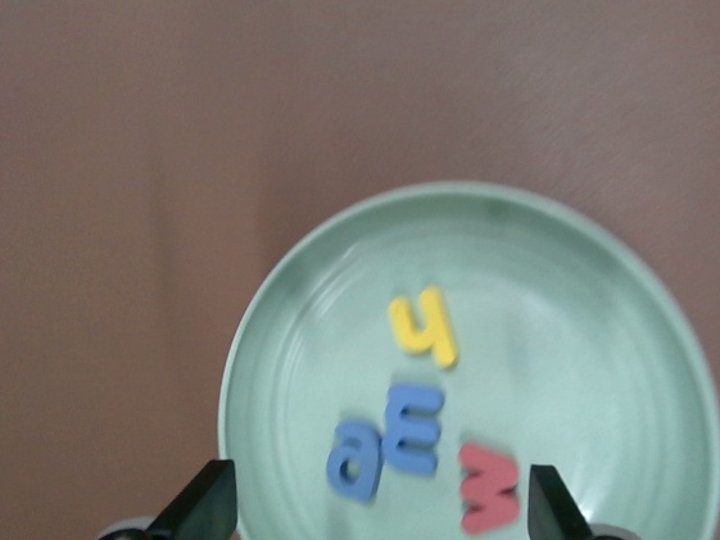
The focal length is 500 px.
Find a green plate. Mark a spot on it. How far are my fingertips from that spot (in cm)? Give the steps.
Where the fingertips would meet: at (383, 488), depth: about 16.4 cm
Green plate: at (580, 375), depth: about 20.1 cm
Forward = object depth - fingertip depth = 20.1 - 16.4 = 3.7 cm
Right of the fingertips: about 7.7 cm
Down from the fingertips: about -3.2 cm
Straight-line distance = sqrt(forward^2 + right^2 + down^2) = sqrt(3.7^2 + 7.7^2 + (-3.2)^2) = 9.1 cm
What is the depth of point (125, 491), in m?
0.268
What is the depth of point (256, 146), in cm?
25.8
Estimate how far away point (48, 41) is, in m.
0.305
